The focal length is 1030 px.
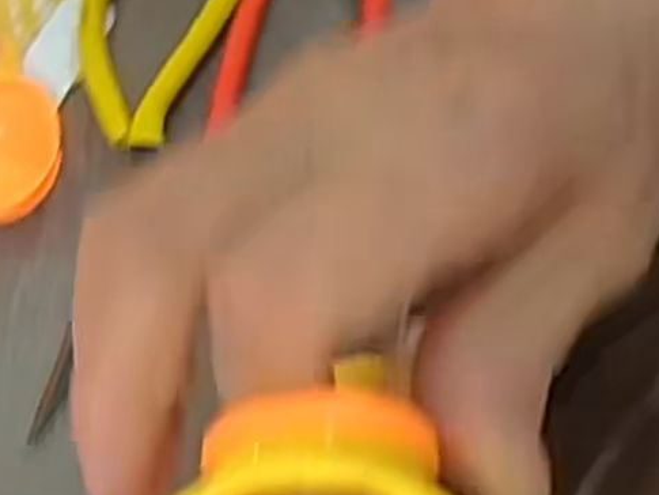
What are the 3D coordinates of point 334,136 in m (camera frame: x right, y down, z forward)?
(0.000, -0.015, 0.149)

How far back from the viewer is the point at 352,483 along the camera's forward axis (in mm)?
130

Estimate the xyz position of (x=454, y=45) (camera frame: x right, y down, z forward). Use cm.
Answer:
(1.8, -2.9, 15.8)

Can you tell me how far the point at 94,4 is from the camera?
1.036ft

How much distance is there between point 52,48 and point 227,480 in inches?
8.53

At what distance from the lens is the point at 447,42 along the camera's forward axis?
157mm

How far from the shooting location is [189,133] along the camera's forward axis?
307 millimetres

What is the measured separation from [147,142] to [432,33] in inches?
6.24

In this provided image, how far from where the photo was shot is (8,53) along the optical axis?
1.029 feet

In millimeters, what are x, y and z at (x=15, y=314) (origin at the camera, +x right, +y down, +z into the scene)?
(-91, 19, 289)

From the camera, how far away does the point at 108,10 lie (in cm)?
32.3

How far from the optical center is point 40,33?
1.035 feet

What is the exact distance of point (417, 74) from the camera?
0.152 m

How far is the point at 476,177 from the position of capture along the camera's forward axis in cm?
14.9
